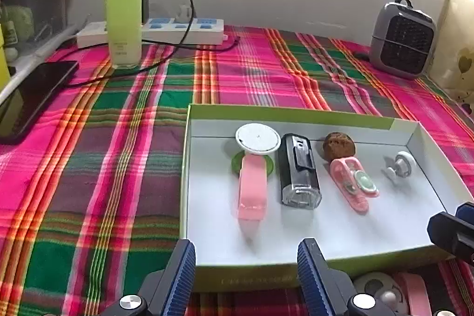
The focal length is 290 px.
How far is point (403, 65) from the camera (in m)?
0.439
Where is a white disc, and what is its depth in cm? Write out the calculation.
Position in the image: (257, 139)
Edges: (236, 138), (280, 138)
Span in pixels = 280 − 236 = 44 px
Physical span ≈ 3.3 cm
Depth = focal length × physical span / span in pixels = 290 × 3.3 / 44 = 21.8 cm
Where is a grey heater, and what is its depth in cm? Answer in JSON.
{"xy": [404, 34], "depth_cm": 40.3}
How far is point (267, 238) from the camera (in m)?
0.192
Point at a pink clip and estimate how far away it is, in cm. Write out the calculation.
Position in the image: (252, 181)
Edges: (251, 219), (254, 154)
Span in pixels = √((254 − 251)² + (219 − 154)²) = 65 px
Physical span ≈ 4.7 cm
Depth = focal length × physical span / span in pixels = 290 × 4.7 / 65 = 21.0 cm
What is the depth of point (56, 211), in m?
0.181
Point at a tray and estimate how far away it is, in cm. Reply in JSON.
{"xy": [239, 255], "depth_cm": 18.0}
